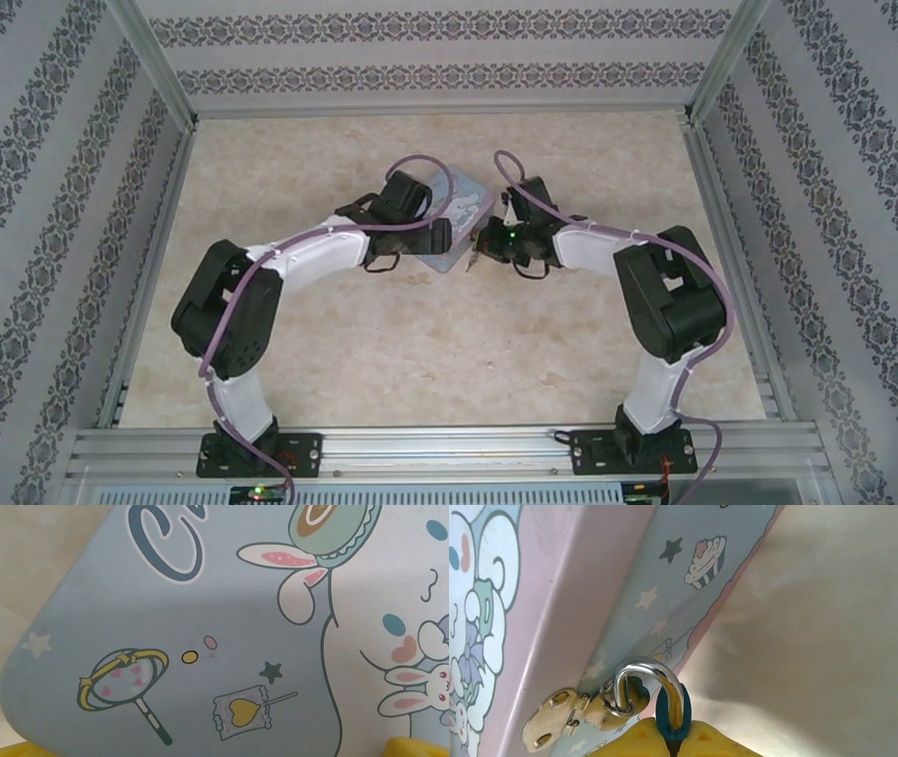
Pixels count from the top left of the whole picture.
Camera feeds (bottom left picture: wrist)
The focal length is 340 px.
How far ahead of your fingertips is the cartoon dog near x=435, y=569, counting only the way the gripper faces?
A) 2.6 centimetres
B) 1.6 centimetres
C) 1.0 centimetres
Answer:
A)
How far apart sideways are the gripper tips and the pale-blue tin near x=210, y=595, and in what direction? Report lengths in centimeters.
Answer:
Left 0.4 centimetres.
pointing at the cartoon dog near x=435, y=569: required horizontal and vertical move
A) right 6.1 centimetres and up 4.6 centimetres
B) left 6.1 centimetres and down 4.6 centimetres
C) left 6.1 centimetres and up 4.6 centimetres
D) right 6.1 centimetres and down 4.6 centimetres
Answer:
A)
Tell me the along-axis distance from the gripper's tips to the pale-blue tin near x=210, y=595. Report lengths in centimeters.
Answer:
0.9 centimetres.
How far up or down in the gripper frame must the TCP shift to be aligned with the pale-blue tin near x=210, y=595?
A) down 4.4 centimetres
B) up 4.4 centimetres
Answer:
B)
